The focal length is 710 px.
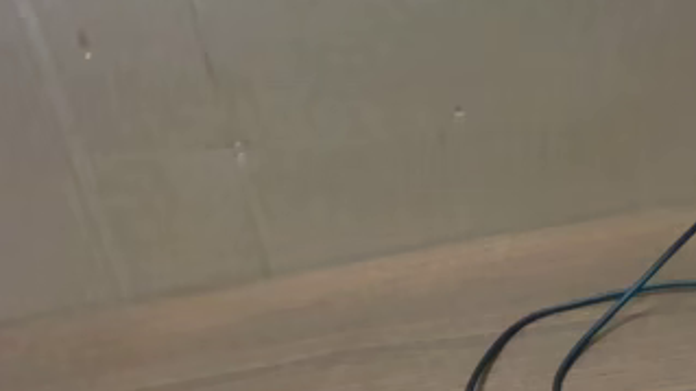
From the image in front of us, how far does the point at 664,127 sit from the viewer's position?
587 millimetres

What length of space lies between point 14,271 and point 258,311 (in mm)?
260

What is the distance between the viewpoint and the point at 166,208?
0.660m

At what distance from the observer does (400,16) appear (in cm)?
58.6

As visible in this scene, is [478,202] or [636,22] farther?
[478,202]

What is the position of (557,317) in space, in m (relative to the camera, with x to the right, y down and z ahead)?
(0.145, 0.084, 0.474)

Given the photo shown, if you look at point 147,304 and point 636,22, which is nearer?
point 636,22

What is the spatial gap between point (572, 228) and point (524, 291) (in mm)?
115

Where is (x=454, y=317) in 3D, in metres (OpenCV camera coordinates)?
(0.079, 0.090, 0.510)

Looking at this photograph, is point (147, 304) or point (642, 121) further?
point (147, 304)

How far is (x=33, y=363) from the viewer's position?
60.9 centimetres

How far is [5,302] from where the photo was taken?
2.315 ft

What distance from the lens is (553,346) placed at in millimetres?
441

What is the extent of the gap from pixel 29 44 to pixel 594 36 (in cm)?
46.7

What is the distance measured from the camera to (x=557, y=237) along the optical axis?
59.2cm

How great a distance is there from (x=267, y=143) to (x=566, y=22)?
0.269m

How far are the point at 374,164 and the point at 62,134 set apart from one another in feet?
0.901

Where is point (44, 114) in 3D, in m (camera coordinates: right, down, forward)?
(-0.260, -0.068, 0.645)

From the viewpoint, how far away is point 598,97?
58.5cm

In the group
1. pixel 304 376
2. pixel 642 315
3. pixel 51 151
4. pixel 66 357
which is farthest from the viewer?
pixel 51 151

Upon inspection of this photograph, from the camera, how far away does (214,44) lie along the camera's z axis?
0.611 meters

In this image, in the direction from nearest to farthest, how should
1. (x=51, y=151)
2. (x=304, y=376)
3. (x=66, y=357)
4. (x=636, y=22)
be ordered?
(x=304, y=376) → (x=636, y=22) → (x=66, y=357) → (x=51, y=151)

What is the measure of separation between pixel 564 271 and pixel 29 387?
43.2 centimetres
